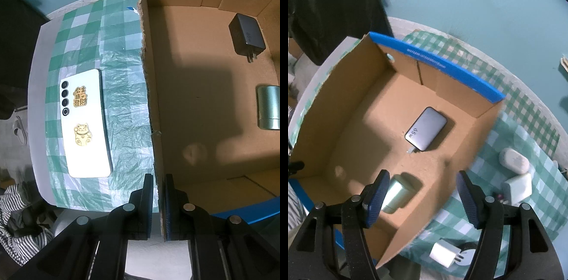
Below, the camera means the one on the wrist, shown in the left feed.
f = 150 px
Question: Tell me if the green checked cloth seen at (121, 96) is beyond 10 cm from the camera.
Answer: Yes

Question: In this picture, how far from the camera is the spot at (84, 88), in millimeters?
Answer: It's about 210 mm away.

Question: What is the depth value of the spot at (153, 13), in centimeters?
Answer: It's 18.5 cm away.

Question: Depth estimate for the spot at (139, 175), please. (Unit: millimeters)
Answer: That's 214 mm.

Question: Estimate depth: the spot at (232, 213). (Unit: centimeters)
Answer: That's 10.6 cm.

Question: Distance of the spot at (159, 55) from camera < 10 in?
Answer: Yes

